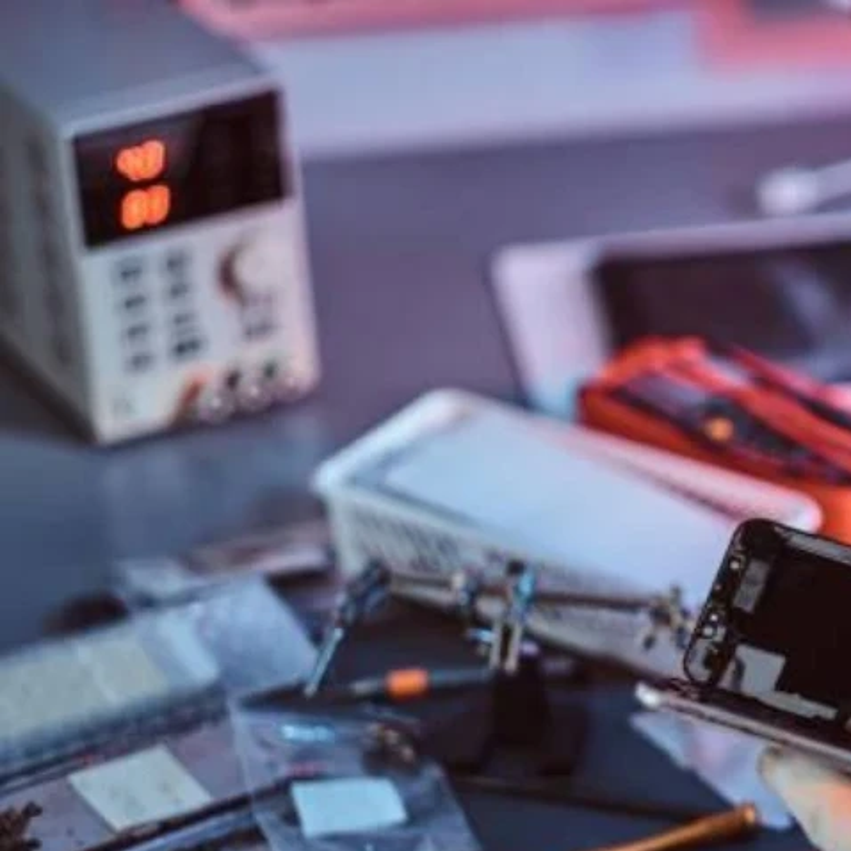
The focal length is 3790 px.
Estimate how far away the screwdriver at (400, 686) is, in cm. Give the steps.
Edges: (309, 699), (491, 671)
True span across the view ≈ 7.4 cm
Span in the image = √((491 - 309)² + (699 - 671)²) = 184 px
Depth = focal length × true span / span in the image = 3790 × 7.4 / 184 = 152.4 cm
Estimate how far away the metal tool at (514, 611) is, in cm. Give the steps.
Edges: (523, 562), (501, 674)
True span across the view ≈ 4.5 cm
Span in the image = √((523 - 501)² + (674 - 562)²) = 114 px
Depth = focal length × true span / span in the image = 3790 × 4.5 / 114 = 149.6 cm
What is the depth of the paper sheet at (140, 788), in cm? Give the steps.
Edges: (68, 777), (213, 800)
True span across the view ≈ 5.6 cm
Span in the image = √((213 - 68)² + (800 - 777)²) = 147 px
Depth = focal length × true span / span in the image = 3790 × 5.6 / 147 = 144.4 cm
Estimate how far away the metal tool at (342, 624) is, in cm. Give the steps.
Edges: (387, 569), (302, 693)
True span across the view ≈ 6.1 cm
Span in the image = √((387 - 302)² + (693 - 569)²) = 150 px
Depth = focal length × true span / span in the image = 3790 × 6.1 / 150 = 154.1 cm
